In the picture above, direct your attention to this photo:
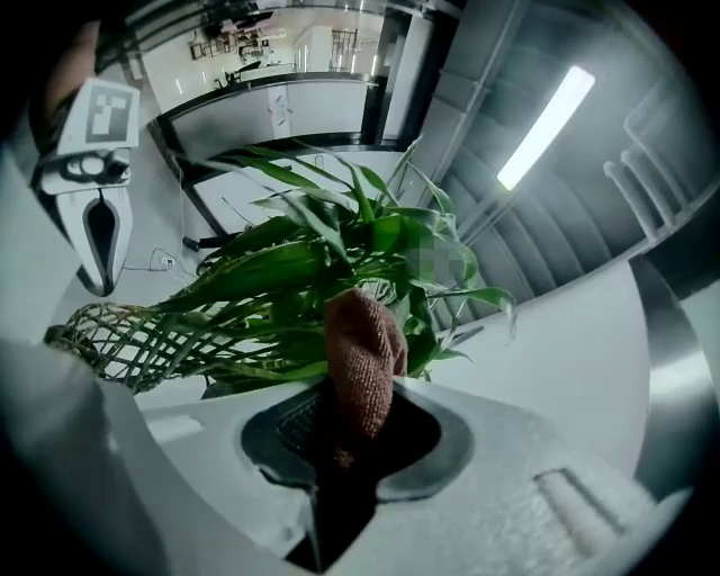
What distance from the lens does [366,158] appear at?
2158 mm

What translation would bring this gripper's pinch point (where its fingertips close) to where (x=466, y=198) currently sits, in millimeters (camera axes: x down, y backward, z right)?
(-1165, -1664, 1302)

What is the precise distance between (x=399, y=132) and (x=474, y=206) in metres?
1.694

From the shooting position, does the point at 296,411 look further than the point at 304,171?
No

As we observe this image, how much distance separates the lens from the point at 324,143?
1.891m

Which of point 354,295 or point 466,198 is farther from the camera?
point 466,198

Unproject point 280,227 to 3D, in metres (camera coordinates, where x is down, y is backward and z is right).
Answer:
(-0.099, -0.256, -0.135)

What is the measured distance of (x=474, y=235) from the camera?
5.813 ft

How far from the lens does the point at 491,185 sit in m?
1.398

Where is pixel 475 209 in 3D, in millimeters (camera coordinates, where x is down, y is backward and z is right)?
(-896, -1631, 1298)

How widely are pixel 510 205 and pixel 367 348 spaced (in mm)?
2068

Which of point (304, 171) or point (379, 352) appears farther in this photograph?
point (304, 171)

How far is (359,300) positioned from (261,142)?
2.736 metres

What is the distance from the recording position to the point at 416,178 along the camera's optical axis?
6.670 ft

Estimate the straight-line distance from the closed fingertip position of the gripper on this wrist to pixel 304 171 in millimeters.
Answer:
2712

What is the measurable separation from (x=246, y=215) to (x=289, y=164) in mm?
1064

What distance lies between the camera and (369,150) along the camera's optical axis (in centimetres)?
204.7

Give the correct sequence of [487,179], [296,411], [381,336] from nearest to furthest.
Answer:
[296,411], [381,336], [487,179]

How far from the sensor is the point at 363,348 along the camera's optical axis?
0.086 meters

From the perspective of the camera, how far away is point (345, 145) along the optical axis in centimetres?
190.4

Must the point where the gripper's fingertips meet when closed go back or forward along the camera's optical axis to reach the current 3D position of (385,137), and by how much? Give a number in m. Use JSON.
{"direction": "forward", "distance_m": 2.005}

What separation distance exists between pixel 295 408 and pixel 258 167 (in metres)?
0.348

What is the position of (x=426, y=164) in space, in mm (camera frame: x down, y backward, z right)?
(-1536, -1764, 807)

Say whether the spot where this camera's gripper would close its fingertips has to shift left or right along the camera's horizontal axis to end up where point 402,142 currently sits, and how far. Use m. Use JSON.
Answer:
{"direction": "right", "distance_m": 0.647}

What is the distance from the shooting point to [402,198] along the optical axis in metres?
2.513

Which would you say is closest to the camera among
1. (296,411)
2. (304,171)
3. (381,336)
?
(296,411)

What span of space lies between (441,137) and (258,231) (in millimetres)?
2193
